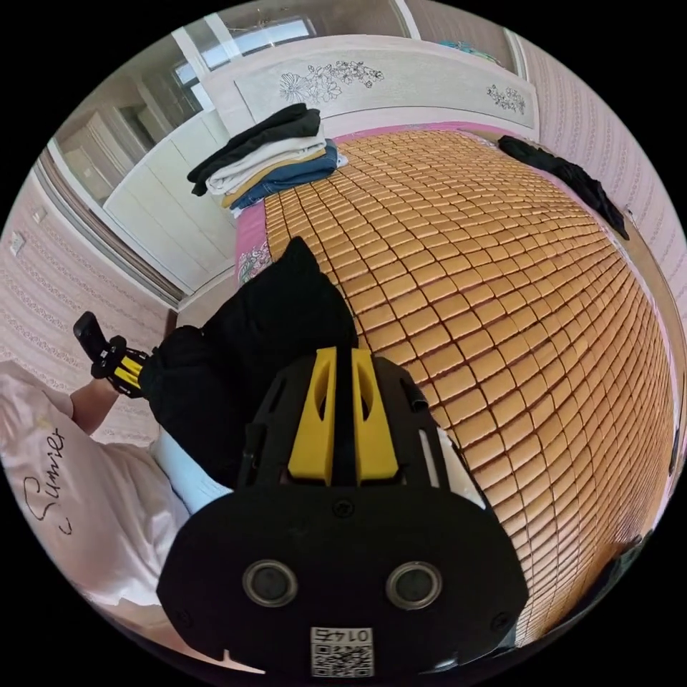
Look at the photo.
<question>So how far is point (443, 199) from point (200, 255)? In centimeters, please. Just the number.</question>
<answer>150.5</answer>
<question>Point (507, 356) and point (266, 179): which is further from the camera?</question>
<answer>point (266, 179)</answer>
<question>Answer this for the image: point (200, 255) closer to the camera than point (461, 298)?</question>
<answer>no</answer>
